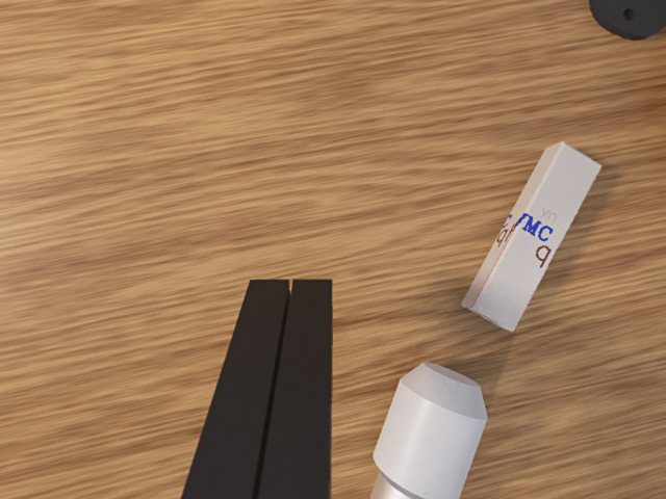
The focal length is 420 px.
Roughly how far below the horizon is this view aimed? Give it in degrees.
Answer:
85 degrees
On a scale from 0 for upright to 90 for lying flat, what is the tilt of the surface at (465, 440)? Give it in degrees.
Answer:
70 degrees
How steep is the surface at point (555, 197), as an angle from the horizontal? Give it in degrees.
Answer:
0 degrees
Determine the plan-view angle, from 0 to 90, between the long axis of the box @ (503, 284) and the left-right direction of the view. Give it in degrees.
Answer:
60 degrees
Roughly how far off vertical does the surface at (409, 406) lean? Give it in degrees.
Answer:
31 degrees
